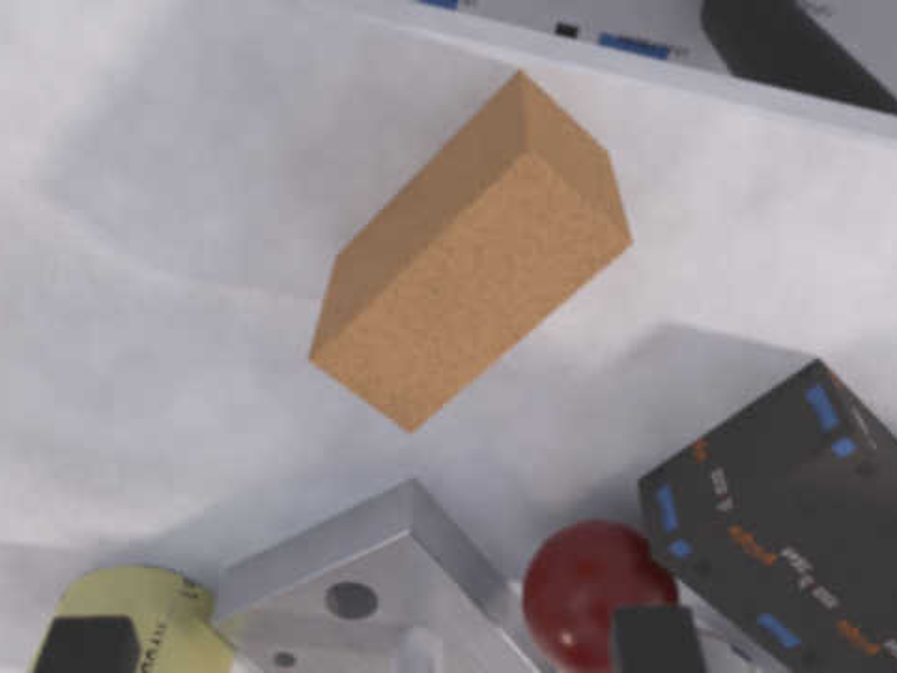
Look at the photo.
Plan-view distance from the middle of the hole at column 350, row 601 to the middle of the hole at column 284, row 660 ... 1.7 inches
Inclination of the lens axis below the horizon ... 57 degrees
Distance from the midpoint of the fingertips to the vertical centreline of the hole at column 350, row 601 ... 6.6 inches
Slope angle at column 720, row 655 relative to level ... 90 degrees
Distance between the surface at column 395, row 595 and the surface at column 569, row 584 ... 2.6 inches
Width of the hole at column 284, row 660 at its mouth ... 0.4 inches
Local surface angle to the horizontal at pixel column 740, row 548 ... 0 degrees
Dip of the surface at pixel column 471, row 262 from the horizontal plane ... 0 degrees
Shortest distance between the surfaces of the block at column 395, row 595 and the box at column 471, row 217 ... 2.6 inches
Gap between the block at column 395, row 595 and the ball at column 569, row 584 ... 0.4 inches
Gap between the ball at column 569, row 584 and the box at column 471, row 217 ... 3.5 inches
